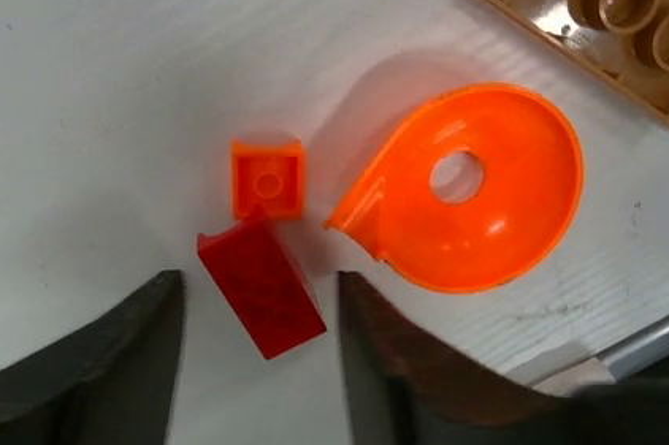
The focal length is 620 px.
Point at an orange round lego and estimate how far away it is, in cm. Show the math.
Pixel: (471, 232)
Edges: (407, 277), (541, 99)
Span in the image = √((541 - 407)² + (277 - 99)²) = 223 px
True span ≈ 4.8 cm
Depth = focal length · true span / span in the image = 620 · 4.8 / 223 = 13.3 cm
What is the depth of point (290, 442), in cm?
17.4
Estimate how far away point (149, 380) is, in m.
0.11
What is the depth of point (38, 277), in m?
0.15
